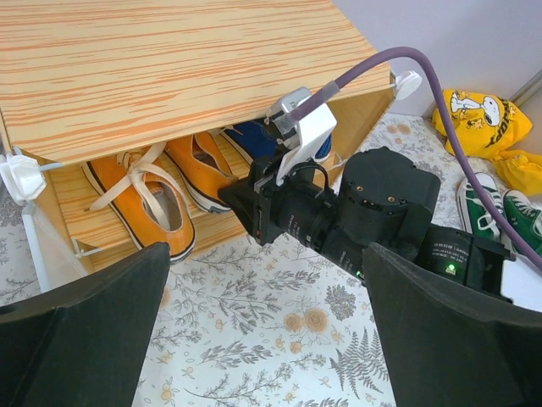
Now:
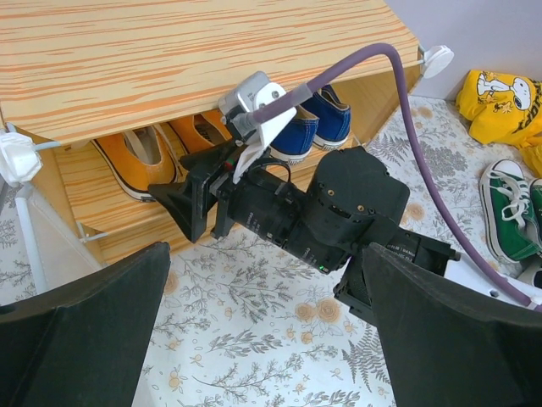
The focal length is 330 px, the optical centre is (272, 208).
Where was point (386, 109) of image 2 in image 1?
[364, 128]
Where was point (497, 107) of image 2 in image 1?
[470, 123]
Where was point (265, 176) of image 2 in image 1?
moved
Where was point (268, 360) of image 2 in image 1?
[259, 370]
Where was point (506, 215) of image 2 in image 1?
[482, 225]
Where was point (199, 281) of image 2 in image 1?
[190, 295]
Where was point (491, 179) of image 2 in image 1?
[467, 191]
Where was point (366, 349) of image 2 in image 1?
[353, 357]
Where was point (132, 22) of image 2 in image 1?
[128, 52]
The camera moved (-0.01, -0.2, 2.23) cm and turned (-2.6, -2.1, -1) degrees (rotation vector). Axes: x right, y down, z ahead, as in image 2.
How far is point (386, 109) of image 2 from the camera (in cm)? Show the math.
In image 1: (364, 128)
Lens distortion: small
With the camera's turn undone = (364, 128) rotated by (2.6, 2.1, 1) degrees = (380, 113)
Shift in x = 380 − 386 = -6 px, too small to triangulate
Estimated depth ≈ 43.3 cm
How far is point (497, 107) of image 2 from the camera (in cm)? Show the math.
In image 1: (470, 123)
Lens distortion: small
With the camera's turn undone = (470, 123) rotated by (2.6, 2.1, 1) degrees = (491, 108)
Shift in x = 491 − 497 = -6 px, too small to triangulate
Estimated depth ≈ 74.8 cm
